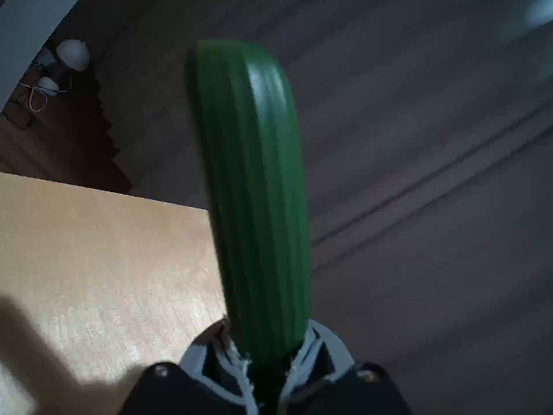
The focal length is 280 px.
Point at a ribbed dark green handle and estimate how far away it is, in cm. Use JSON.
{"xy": [242, 106], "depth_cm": 6.3}
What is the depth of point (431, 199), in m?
0.891
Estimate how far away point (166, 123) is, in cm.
125.2
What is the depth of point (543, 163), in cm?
77.3
